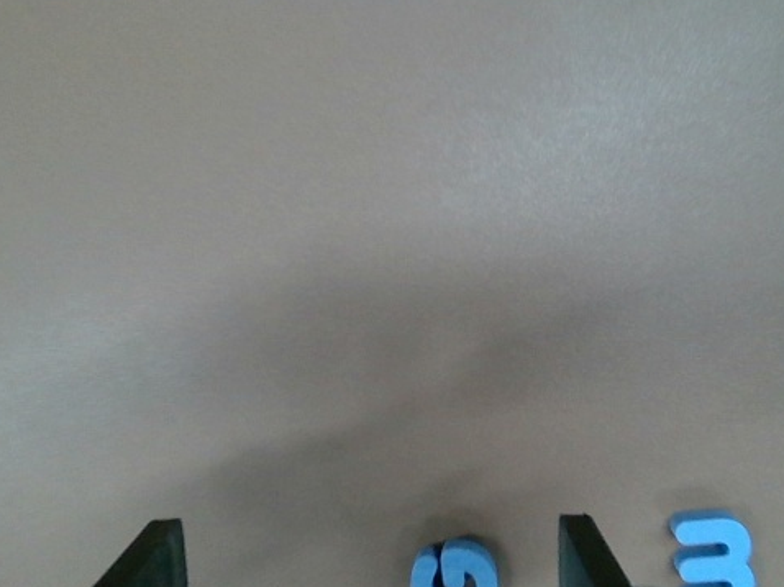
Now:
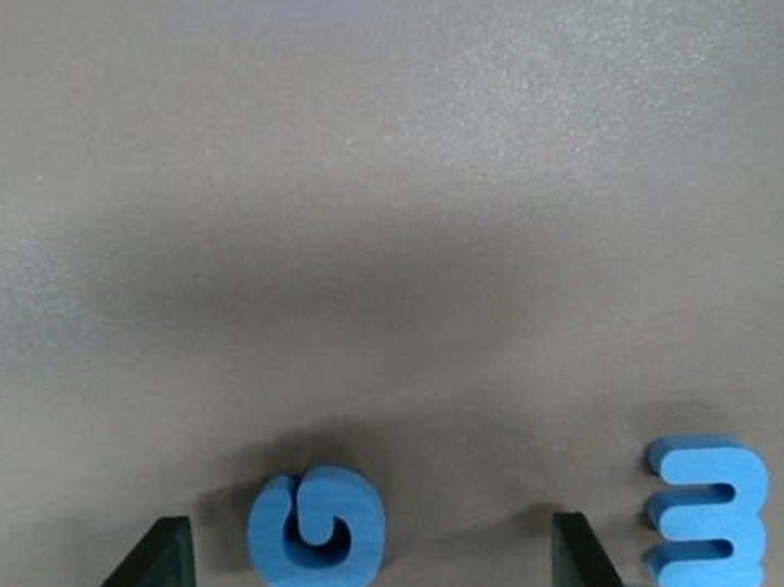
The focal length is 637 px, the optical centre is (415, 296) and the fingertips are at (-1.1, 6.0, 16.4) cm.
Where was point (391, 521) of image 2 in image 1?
[502, 573]
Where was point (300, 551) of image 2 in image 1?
out of view
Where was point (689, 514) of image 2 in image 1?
[699, 563]
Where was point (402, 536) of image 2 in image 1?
[511, 584]
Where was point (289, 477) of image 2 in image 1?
[434, 548]
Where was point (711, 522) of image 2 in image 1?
[714, 569]
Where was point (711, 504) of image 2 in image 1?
[713, 557]
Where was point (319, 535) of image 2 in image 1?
[455, 585]
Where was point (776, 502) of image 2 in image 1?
[759, 555]
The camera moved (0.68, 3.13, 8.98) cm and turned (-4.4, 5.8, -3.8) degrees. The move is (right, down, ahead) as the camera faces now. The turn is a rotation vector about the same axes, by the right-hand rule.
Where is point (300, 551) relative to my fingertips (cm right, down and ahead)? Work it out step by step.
Same point in image 1: out of view, so can't triangulate
Estimated depth ~ 14.8 cm
Right of the camera = (x - centre x) * depth / focal length = (300 - 415) * 14.8 / 637 = -2.7 cm
Down from the camera = (y - centre y) * depth / focal length = (551 - 296) * 14.8 / 637 = 5.9 cm
Offset = (right, down, depth) - fingertips = (-2.7, 5.9, 14.8) - (-1.1, 6.0, 16.4) = (-1.6, -0.1, -1.6) cm
Would the fingertips close on that exact spot? yes
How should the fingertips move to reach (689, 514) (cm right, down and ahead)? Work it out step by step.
Same point in image 1: (699, 563)
Lens distortion: small
Without the rotation = (699, 563) rotated by (4.4, -5.8, 3.8) degrees = (603, 513)
Parallax in x = 603 - 689 = -86 px
Pixels from centre = 603 - 415 = 188 px
Depth = (focal length * move right - pixels from centre * move ahead) / parallax = (637 * 0.68 - 188 * 8.98) / (-86) = (433.16 - 1688.24) / (-86) = -1255.08 / (-86) = 14.6 cm
Right of the camera = (x - centre x) * depth / focal length = (689 - 415) * 14.6 / 637 = 6.3 cm
Down from the camera = (y - centre y) * depth / focal length = (514 - 296) * 14.6 / 637 = 5.0 cm
Offset = (right, down, depth) - fingertips = (6.3, 5.0, 14.6) - (-1.1, 6.0, 16.4) = (7.4, -1.0, -1.8) cm
Would the fingertips close on that exact spot? no
